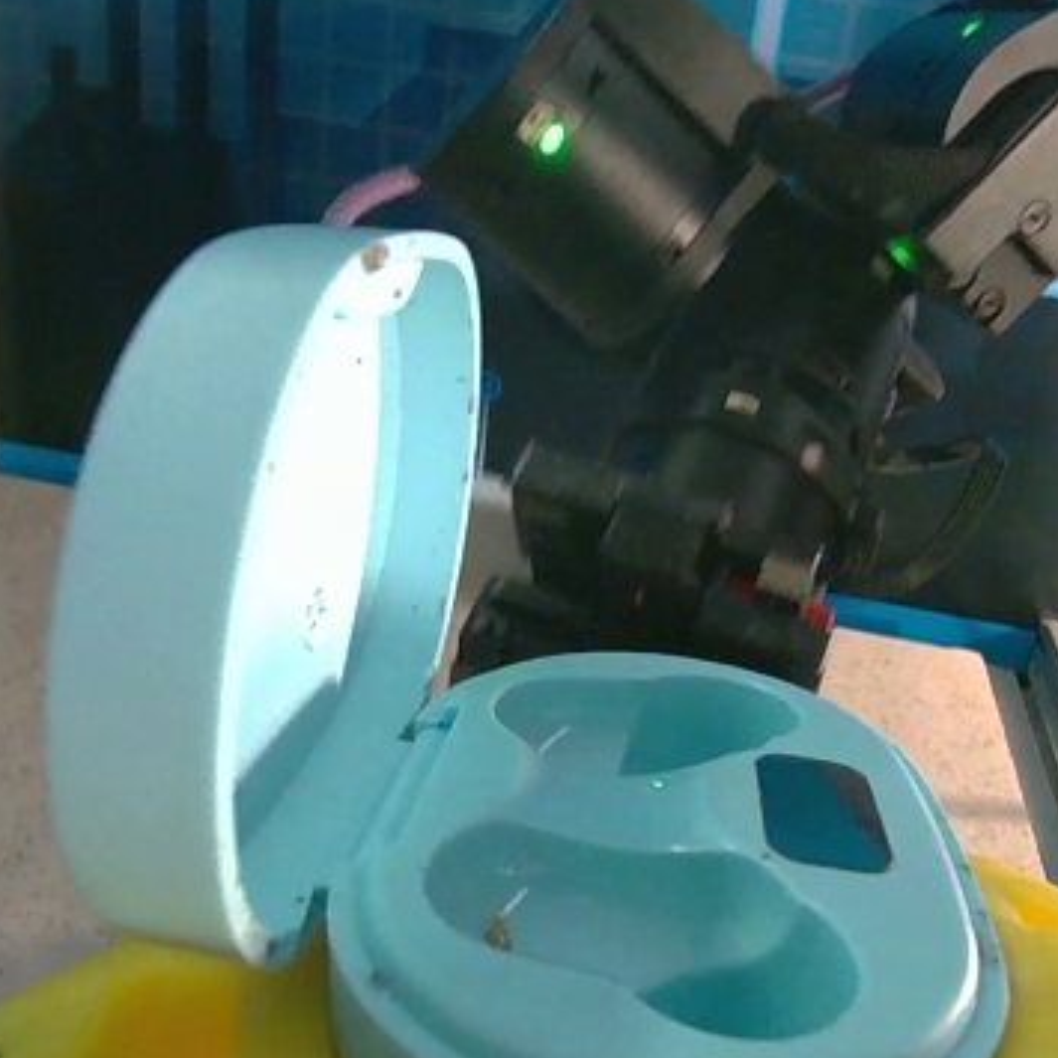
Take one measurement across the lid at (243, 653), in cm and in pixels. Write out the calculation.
Actual size ≈ 4.1 cm
Edge pixels: (191, 943), (321, 227)
Size in the image = √((321 - 191)² + (943 - 227)²) = 728 px
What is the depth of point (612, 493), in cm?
21.0
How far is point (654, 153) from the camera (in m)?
0.249
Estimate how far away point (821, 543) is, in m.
0.244
